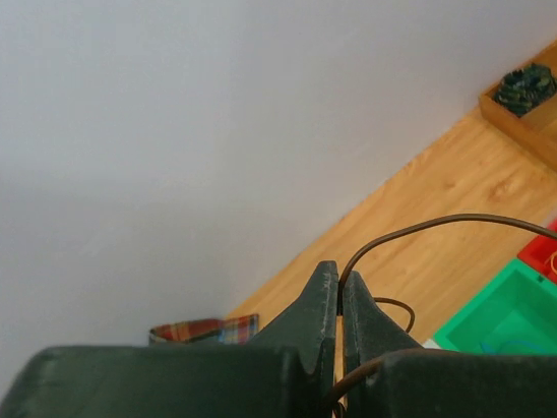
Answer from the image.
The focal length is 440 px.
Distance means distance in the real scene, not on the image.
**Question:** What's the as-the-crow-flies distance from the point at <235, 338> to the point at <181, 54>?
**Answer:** Around 382 millimetres, point to point.

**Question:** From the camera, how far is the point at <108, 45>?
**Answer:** It's 437 millimetres away.

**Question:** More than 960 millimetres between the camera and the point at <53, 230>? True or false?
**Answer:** False.

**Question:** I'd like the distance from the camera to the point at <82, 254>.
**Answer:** Maybe 538 millimetres.

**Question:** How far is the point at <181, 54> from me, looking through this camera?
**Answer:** 465 millimetres, roughly.

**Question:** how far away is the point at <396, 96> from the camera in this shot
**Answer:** Looks like 599 millimetres.

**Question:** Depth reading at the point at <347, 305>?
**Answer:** It's 107 millimetres away.

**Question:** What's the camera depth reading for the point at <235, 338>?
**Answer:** Its depth is about 636 millimetres.

